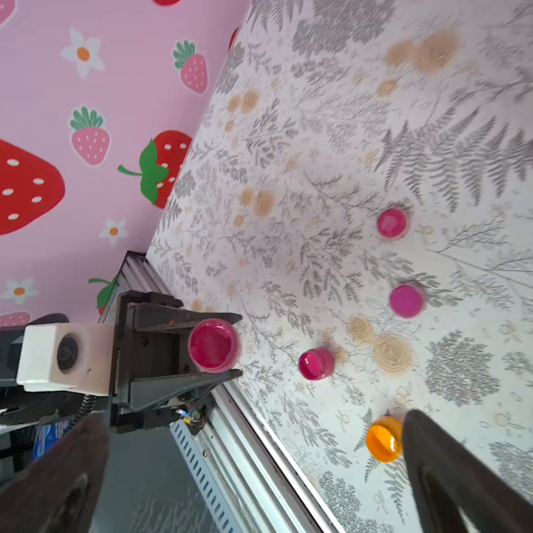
The pink cap located at (407, 296) is the target. Which way does the paint jar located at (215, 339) have to move in the image to reach it, right or left? right
Versus the pink cap located at (407, 296), is the paint jar closer or farther in camera depth? closer
